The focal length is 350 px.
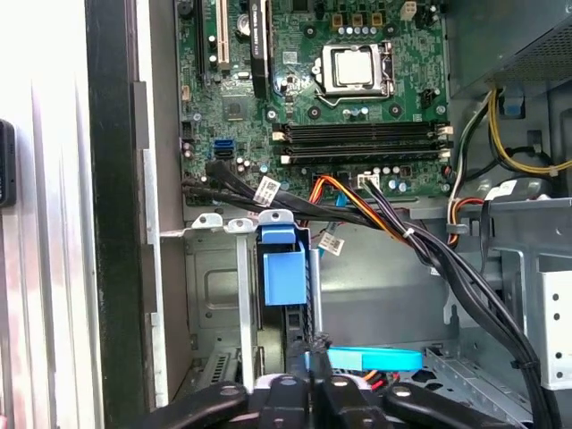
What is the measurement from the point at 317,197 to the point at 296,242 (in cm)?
9.6

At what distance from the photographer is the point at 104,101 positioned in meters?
0.156

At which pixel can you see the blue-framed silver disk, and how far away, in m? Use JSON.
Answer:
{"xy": [284, 280], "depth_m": 0.177}

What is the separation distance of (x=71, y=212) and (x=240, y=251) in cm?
22.9

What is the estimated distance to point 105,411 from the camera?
0.155 meters

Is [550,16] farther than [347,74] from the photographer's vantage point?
No

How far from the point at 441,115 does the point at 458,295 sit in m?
0.177

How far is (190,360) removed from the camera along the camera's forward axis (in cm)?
30.9

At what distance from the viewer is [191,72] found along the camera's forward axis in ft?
1.027

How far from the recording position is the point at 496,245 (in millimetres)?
268

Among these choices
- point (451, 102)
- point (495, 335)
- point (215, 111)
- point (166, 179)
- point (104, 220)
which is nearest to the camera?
point (104, 220)

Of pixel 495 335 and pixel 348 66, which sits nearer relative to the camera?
pixel 495 335

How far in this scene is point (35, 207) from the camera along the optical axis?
12.69 inches

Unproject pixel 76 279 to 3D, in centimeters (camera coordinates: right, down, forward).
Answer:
(-19.4, 5.6, 32.4)

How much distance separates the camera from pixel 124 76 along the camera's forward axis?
0.513ft

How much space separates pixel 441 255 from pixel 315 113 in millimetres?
161

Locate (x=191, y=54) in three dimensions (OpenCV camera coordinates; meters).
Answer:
(-0.084, -0.147, 0.314)

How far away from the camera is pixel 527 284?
235mm
